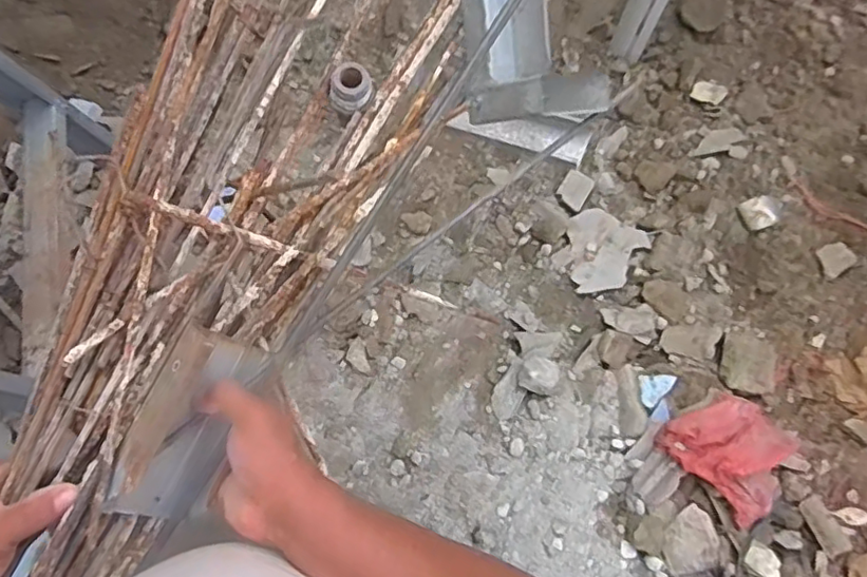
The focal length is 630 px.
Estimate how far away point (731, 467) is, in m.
1.314
